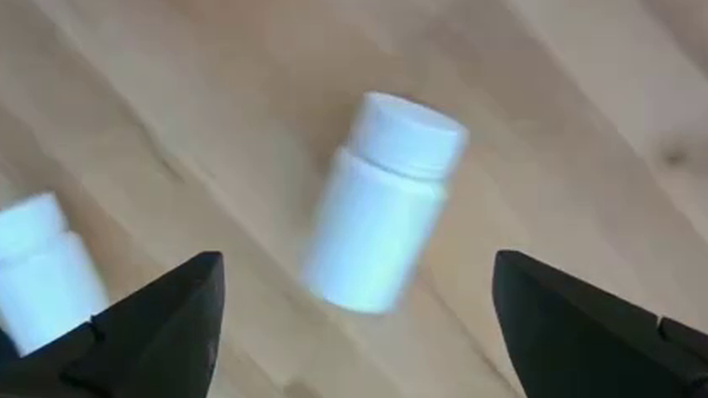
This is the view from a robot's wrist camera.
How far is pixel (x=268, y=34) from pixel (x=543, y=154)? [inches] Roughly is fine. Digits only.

4

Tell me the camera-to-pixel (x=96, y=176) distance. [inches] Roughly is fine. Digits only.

9

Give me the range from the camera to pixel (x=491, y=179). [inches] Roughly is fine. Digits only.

8

